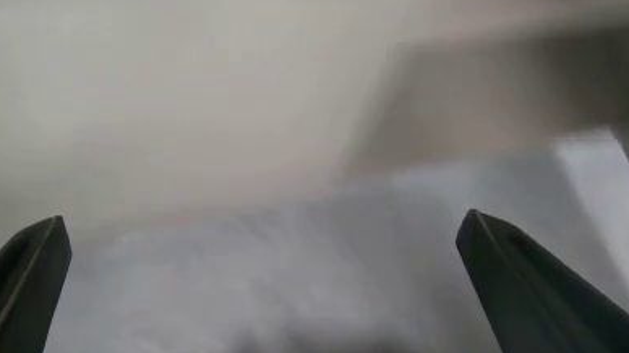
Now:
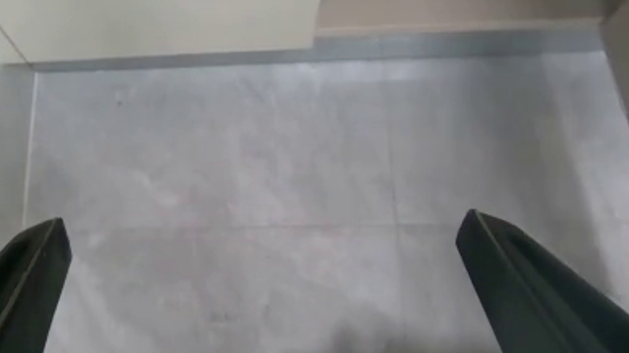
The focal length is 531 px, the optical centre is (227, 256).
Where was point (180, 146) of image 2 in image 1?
[182, 303]
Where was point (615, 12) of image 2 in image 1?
out of view
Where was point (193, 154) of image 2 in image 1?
[198, 310]
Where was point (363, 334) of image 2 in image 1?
out of view
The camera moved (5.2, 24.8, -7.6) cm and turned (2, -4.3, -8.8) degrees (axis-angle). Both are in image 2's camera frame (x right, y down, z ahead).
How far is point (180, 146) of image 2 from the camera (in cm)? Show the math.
In image 1: (182, 303)
Lens distortion: small
Corrected for the turn = (182, 303) rotated by (-2, 4.3, 8.8) degrees = (214, 317)
Parallax in y = 317 - 146 = 171 px
Pixels from centre = 317 - 256 = 61 px
Depth = (focal length * move down - pixels from centre * move ahead) / parallax = (531 * 24.8 - 61 * (-7.6)) / 171 = (13168.8 - (-463.6)) / 171 = 13632.4 / 171 = 79.7 cm
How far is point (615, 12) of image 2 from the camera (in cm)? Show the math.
In image 1: out of view, so can't triangulate
Estimated depth ≈ 63.7 cm
